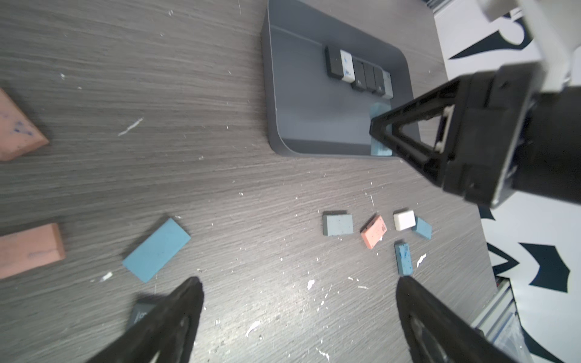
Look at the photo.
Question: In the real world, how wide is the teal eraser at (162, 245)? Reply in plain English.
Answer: Looks like 2.5 centimetres.

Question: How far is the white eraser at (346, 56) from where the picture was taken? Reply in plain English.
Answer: It's roughly 33.1 centimetres from the lens.

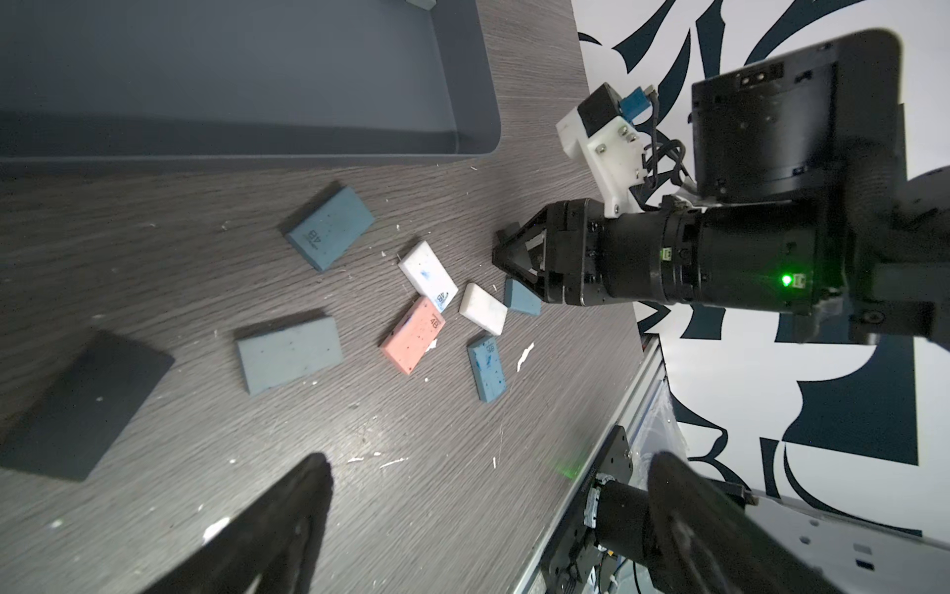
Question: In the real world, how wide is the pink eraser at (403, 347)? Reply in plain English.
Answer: Looks like 2.6 centimetres.

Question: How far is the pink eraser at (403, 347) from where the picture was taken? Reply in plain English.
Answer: It's roughly 21.5 centimetres from the lens.

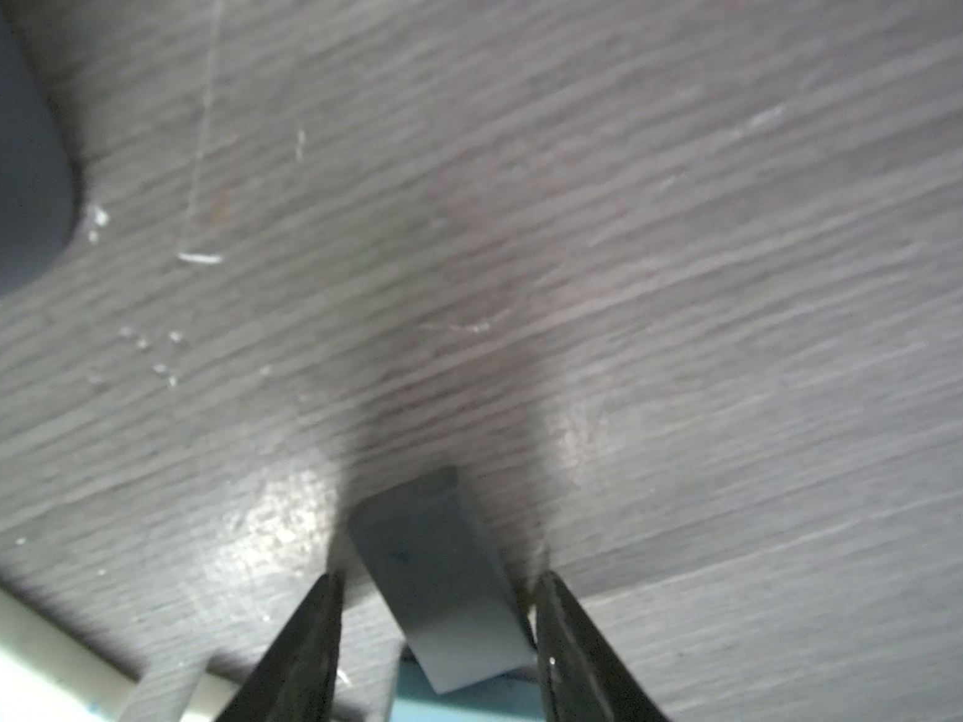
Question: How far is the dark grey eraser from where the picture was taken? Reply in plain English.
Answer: It's roughly 8.5 centimetres from the lens.

